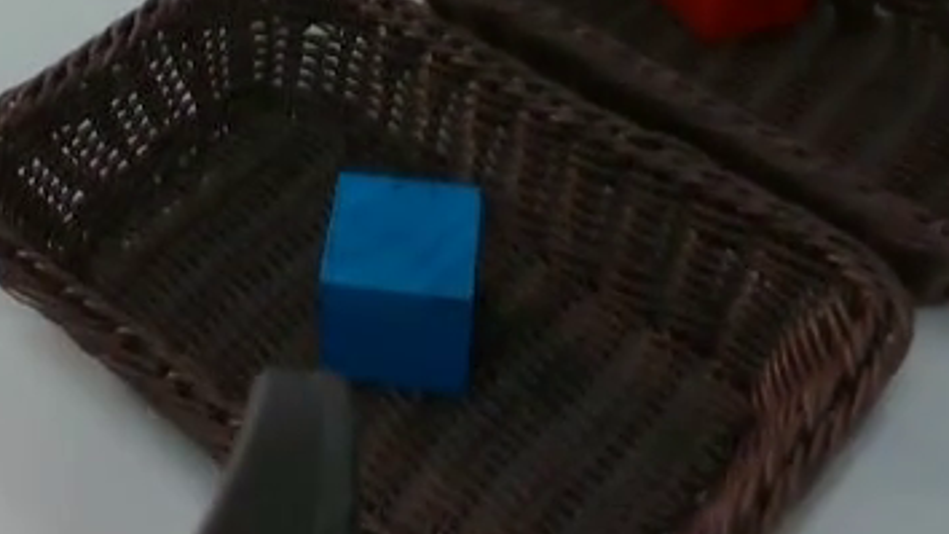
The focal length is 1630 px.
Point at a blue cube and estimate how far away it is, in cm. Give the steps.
Location: (400, 237)
Edge pixels: (389, 385), (406, 179)
Span in the image = sqrt((406 - 389)**2 + (385 - 179)**2) = 207 px
True span ~ 6.8 cm
Distance = focal length * true span / span in the image = 1630 * 6.8 / 207 = 53.5 cm
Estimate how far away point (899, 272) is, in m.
0.55
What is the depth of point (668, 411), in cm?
53.5
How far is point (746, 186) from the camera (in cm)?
54.0
